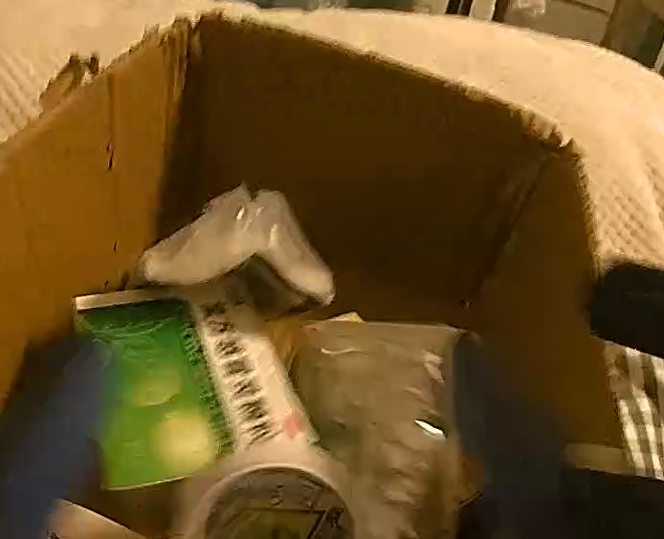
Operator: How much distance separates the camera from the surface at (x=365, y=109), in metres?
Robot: 0.306 meters.
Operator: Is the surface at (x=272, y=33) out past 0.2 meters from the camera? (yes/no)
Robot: Yes.
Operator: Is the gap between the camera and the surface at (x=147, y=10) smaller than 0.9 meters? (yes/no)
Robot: Yes.
